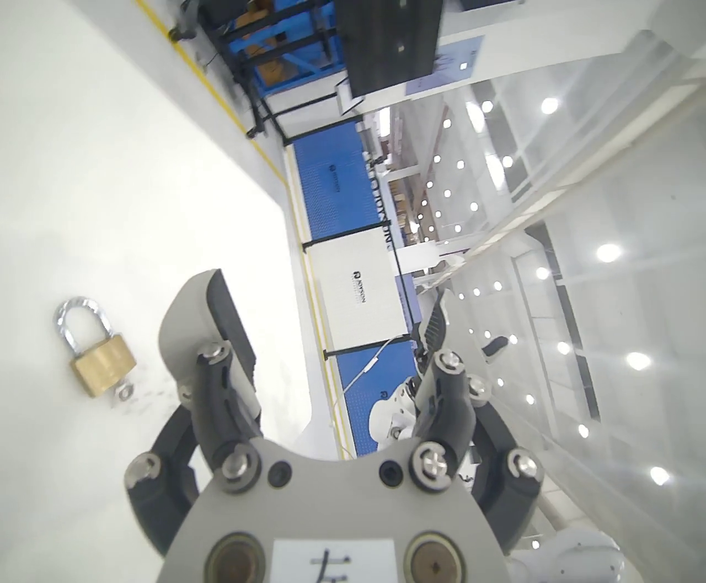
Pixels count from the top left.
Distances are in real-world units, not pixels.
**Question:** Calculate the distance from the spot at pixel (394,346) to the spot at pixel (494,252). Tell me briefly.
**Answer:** Close to 4.24 metres.

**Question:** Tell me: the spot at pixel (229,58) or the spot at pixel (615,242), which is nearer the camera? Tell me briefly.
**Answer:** Should be the spot at pixel (229,58).

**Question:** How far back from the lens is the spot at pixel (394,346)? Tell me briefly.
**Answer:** 3.41 metres.

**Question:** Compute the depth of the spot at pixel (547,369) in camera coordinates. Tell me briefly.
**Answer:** Maybe 5.39 metres.

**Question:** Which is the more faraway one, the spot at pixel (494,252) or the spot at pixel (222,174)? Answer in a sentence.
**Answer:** The spot at pixel (494,252) is the more distant one.

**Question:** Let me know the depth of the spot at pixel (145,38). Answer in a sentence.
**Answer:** The camera is 1.35 metres from the spot at pixel (145,38).

